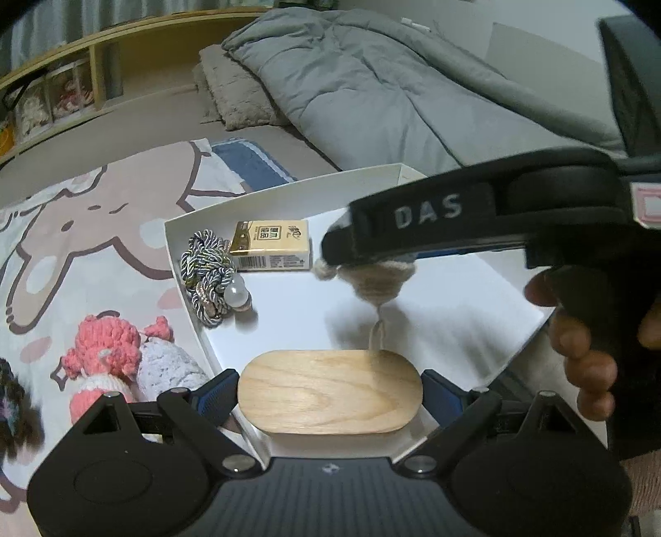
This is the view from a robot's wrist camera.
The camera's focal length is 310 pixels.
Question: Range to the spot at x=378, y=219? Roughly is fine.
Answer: around 9cm

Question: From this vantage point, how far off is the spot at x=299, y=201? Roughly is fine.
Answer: around 33cm

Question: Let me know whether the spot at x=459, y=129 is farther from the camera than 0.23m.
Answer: yes

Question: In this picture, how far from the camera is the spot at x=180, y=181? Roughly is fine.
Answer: around 38cm

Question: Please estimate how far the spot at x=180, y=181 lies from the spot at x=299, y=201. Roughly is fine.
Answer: around 19cm

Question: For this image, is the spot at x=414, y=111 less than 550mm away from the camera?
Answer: yes

